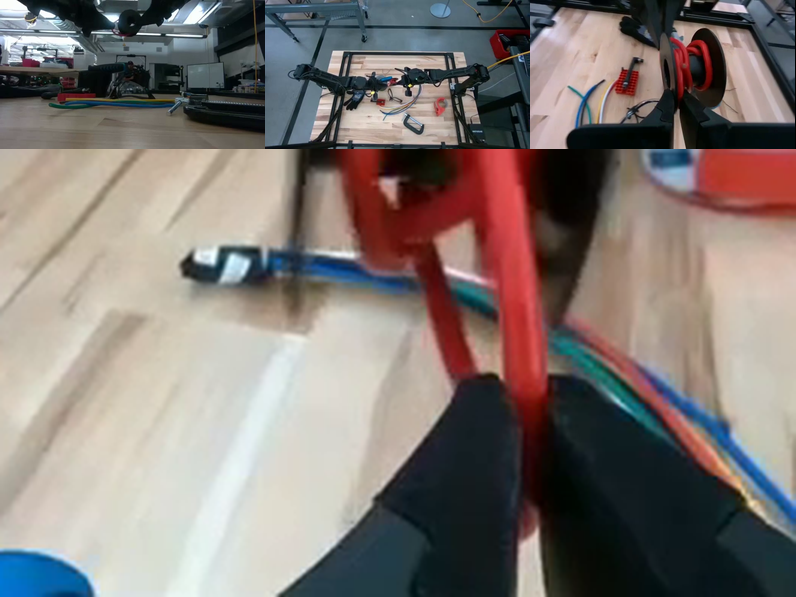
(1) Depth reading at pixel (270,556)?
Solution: ~33.6 centimeters
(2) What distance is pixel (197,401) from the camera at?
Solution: ~38.6 centimeters
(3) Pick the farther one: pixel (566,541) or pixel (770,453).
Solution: pixel (770,453)
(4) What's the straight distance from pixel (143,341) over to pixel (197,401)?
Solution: ~4.4 centimeters
